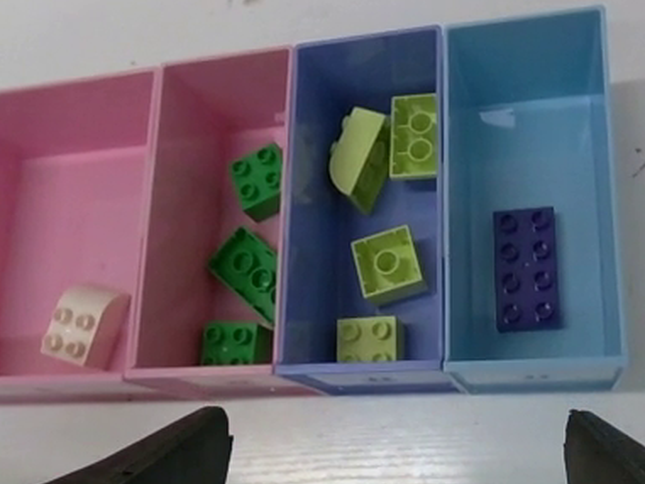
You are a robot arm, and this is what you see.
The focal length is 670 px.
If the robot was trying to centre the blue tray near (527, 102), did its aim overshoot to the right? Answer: No.
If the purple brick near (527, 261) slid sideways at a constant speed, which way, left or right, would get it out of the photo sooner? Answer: Right.
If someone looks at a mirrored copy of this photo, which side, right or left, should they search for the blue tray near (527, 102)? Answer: Left.
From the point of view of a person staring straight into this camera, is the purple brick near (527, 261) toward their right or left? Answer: Left.
